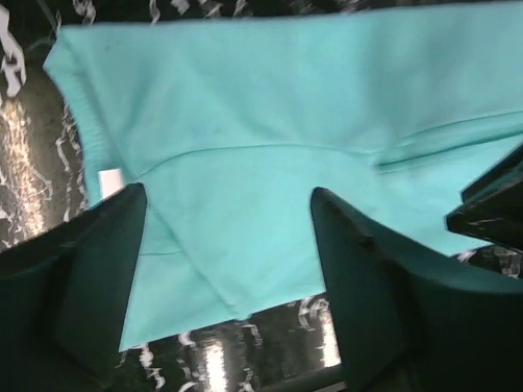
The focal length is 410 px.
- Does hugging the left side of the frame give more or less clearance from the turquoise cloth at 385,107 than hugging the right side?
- More.
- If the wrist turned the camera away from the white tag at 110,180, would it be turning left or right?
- Right.
